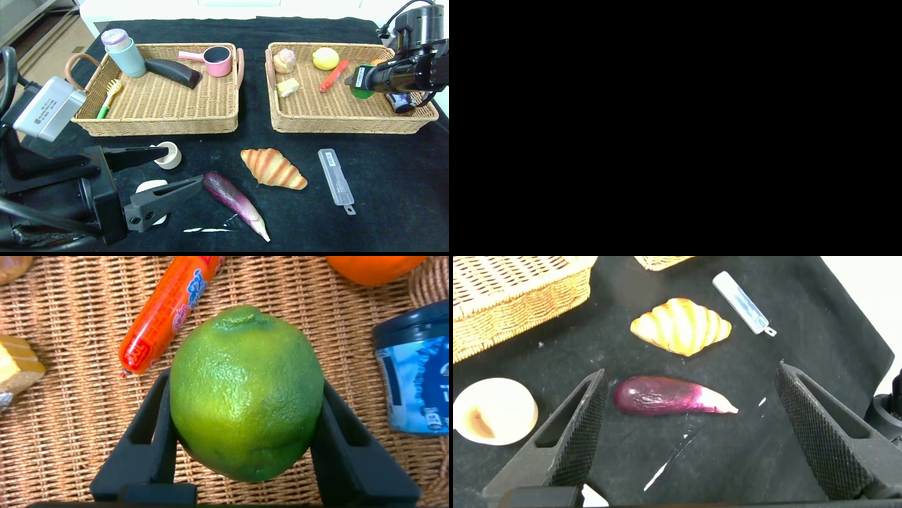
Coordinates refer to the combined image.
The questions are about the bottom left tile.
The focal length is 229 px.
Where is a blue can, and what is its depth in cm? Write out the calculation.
Pixel: (414, 367)
Edges: (411, 311), (411, 433)
Size in pixels = 433 - 311 = 122 px
Actual size ~ 8.1 cm
Distance = focal length * actual size / size in pixels = 229 * 8.1 / 122 = 15.2 cm
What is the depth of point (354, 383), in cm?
18.6
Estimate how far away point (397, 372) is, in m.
0.16
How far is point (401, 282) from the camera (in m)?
0.19
